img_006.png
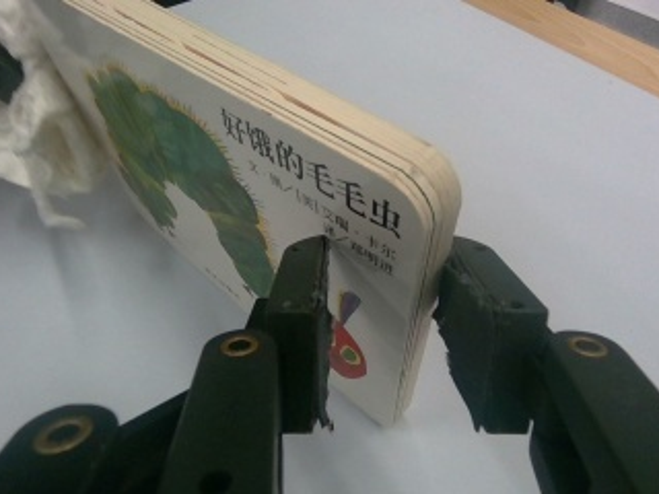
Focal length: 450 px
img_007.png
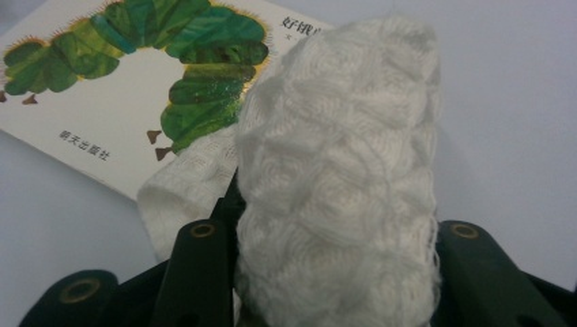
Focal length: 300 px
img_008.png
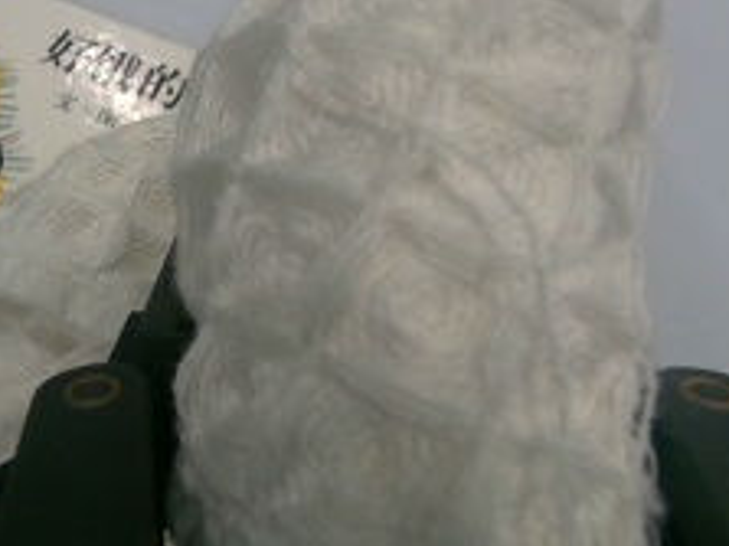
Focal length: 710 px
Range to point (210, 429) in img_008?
Around 3 inches.
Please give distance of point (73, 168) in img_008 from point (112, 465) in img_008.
2 inches
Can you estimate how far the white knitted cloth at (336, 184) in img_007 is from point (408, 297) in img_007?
Approximately 1 inch.
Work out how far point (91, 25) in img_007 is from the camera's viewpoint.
Around 6 inches.
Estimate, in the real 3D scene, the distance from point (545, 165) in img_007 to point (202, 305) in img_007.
Somewhere around 6 inches.
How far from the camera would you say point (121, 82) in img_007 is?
6 inches, roughly.
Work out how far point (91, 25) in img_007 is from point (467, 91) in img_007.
My estimate is 8 inches.
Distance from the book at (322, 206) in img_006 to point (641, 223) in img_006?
I get 8 inches.
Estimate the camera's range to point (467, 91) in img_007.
That's 6 inches.
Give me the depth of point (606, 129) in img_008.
3 inches or so.
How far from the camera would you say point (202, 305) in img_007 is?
Maybe 2 inches.
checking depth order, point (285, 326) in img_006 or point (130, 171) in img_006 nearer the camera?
Point (285, 326) in img_006 is closest.
